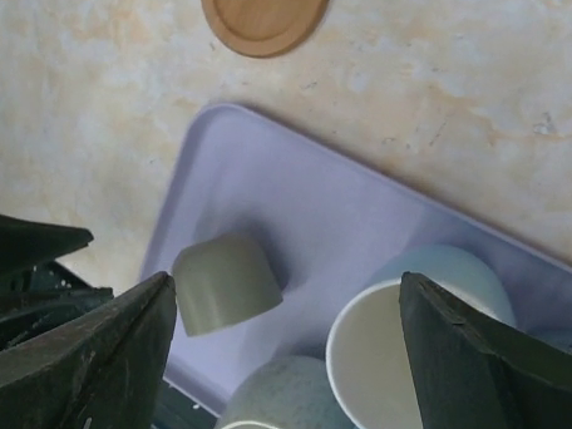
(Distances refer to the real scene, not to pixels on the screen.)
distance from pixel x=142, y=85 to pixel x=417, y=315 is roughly 30.4 centimetres
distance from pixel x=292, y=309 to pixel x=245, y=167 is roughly 10.4 centimetres
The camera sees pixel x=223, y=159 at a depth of 34.5 centimetres.
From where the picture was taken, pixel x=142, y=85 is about 36.5 centimetres away.
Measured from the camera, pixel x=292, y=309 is 34.4 centimetres away.
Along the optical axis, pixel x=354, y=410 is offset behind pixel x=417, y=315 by 10.0 centimetres.
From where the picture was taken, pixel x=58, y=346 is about 8.6 centimetres away.
